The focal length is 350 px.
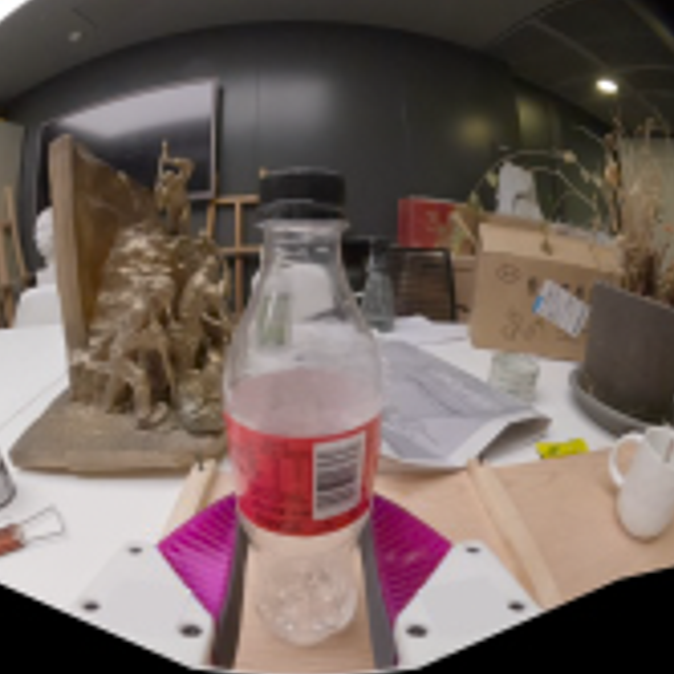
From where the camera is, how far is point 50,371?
1.788 feet

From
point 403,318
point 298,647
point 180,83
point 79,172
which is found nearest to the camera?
point 298,647

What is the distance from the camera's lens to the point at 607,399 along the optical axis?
40.8cm

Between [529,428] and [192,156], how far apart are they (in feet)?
7.496

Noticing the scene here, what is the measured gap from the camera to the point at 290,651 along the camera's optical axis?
0.148 meters

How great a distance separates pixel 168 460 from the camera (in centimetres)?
29.2

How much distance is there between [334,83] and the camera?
1.971 meters

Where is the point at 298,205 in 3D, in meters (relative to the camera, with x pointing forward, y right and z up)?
(0.096, -0.010, 0.038)

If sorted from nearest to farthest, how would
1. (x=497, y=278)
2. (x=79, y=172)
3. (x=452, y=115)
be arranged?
(x=79, y=172)
(x=497, y=278)
(x=452, y=115)

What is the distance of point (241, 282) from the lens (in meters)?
2.261

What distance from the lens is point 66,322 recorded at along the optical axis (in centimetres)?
35.7

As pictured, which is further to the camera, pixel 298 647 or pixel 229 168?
pixel 229 168

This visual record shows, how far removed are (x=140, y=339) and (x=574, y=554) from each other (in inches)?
18.45

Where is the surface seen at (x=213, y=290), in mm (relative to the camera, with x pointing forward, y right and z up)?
(451, -164, 64)

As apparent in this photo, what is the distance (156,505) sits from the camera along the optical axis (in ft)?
0.872

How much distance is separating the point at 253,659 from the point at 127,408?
315 millimetres

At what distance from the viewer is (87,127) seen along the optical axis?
5.532ft

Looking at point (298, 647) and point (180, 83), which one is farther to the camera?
point (180, 83)

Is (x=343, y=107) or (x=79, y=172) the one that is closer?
(x=79, y=172)

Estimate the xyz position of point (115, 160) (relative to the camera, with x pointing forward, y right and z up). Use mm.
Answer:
(1810, -1440, 1225)

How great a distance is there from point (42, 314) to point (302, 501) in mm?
1866

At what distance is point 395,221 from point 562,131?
2243 millimetres

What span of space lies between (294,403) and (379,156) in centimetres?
244.3
